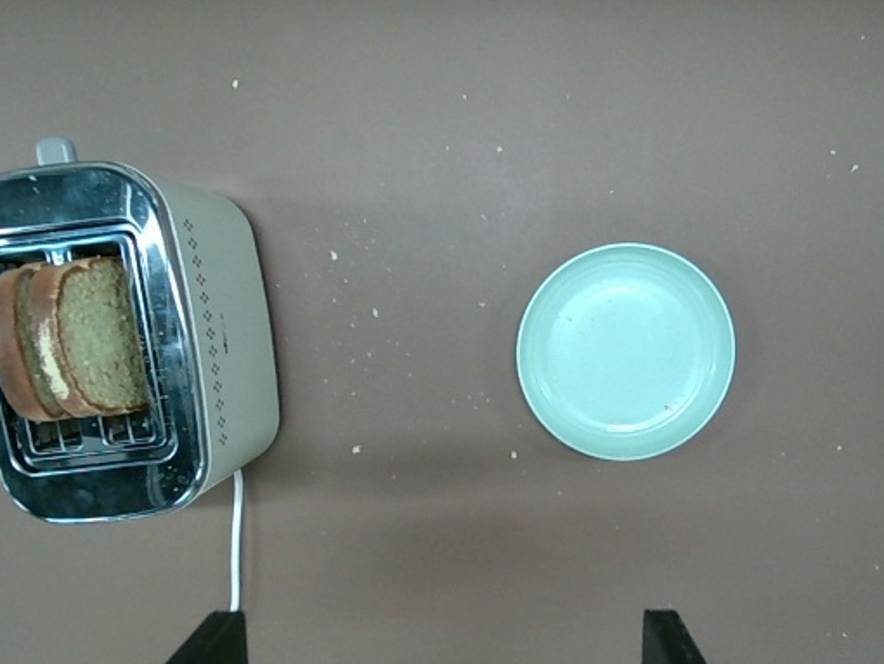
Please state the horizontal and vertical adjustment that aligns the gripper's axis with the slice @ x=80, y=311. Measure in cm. 25.4 to the left; 7.7 up
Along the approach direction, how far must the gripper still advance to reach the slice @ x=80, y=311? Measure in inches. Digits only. 10.8
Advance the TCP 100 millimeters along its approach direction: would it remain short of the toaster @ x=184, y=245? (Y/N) Y
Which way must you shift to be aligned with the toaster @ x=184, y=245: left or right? left
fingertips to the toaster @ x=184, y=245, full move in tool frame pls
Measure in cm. 20.3 to the left; 12.2 up; 31.5 forward
